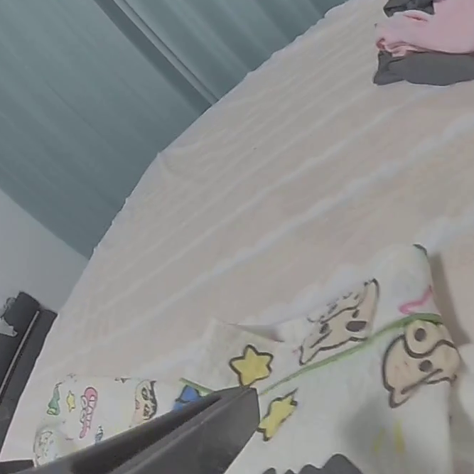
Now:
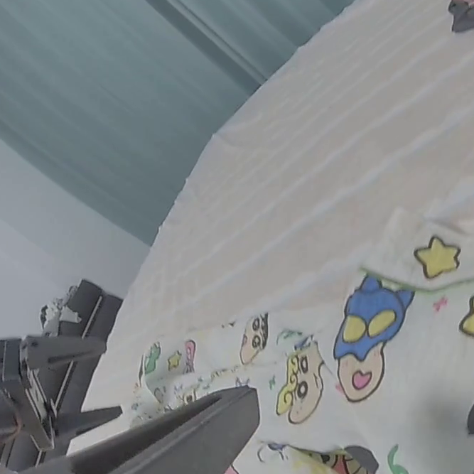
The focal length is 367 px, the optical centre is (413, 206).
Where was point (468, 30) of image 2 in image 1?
[388, 84]
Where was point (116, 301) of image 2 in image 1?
[50, 317]
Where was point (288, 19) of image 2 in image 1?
[245, 42]
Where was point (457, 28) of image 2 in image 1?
[378, 81]
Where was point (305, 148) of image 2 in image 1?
[223, 192]
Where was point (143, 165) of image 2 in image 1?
[88, 178]
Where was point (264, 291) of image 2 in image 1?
[160, 350]
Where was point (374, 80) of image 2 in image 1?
[296, 127]
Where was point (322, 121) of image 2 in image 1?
[244, 164]
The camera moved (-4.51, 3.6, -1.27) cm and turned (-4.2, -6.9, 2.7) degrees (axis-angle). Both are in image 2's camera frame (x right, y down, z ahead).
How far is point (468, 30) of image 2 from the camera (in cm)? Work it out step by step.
Same point in image 1: (388, 84)
Lens distortion: too large to triangulate
Depth ≈ 35.5 cm
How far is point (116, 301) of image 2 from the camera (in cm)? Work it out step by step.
Same point in image 1: (50, 317)
Lens distortion: too large to triangulate
Depth ≈ 184.4 cm
